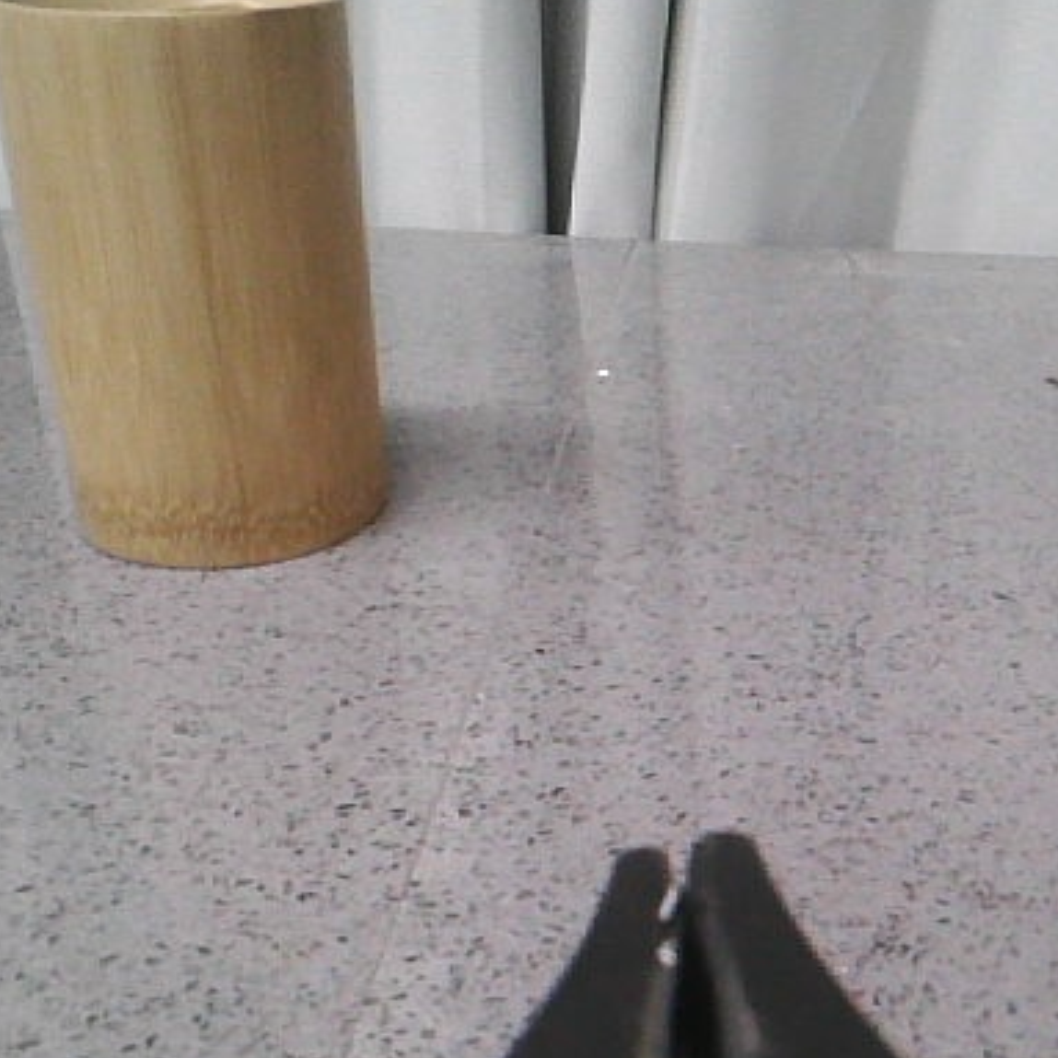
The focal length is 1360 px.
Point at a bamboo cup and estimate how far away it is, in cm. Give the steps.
Position in the image: (178, 114)
Edge pixels: (35, 284), (362, 253)
Size in pixels = sqrt((362 - 35)**2 + (284 - 253)**2) = 328 px
Real size ~ 7.2 cm
Distance from the camera = focal length * real size / size in pixels = 1360 * 7.2 / 328 = 29.9 cm
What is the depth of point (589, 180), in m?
0.655
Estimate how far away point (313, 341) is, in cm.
31.5
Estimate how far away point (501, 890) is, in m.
0.235
